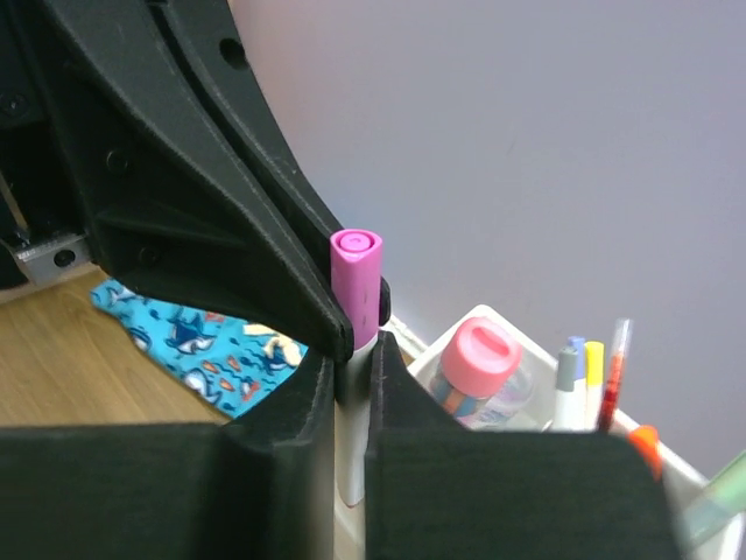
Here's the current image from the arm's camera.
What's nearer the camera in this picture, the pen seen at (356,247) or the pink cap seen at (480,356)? the pen
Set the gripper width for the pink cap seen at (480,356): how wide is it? 3.9 cm
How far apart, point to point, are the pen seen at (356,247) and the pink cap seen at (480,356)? 18.3 cm
